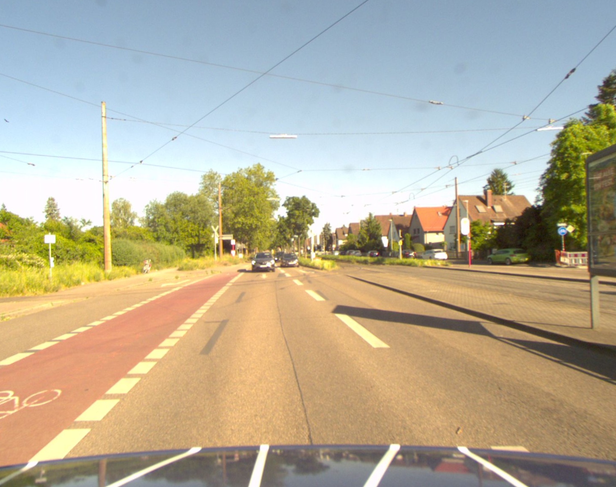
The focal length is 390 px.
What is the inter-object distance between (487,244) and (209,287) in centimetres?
4167

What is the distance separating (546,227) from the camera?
38.0m

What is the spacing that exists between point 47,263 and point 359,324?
2086 cm

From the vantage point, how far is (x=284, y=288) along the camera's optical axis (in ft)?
54.4

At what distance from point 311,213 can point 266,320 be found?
149ft

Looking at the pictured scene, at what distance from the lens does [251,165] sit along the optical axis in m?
74.2

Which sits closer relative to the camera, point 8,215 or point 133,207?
point 8,215

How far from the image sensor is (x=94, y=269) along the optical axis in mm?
20752

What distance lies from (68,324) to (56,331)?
780mm

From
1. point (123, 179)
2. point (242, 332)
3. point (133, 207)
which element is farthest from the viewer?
point (133, 207)

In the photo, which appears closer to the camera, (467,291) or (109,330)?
(109,330)

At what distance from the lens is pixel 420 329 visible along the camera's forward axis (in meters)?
8.12

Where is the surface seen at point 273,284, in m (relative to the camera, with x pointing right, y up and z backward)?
(-1.80, -1.97, -18.61)

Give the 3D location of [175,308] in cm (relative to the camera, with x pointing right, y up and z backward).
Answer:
(-400, -195, -1107)

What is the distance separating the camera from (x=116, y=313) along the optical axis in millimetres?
10393

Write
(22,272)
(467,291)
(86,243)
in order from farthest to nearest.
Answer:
(86,243)
(22,272)
(467,291)

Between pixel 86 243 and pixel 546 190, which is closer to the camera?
pixel 86 243

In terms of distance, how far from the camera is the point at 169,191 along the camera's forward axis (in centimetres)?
5318

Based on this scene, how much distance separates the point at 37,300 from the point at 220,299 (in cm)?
731

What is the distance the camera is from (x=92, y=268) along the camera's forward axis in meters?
21.1

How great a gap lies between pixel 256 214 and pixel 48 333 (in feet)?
204

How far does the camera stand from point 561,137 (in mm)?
33595

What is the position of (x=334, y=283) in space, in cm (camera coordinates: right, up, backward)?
(113, -191, -1870)
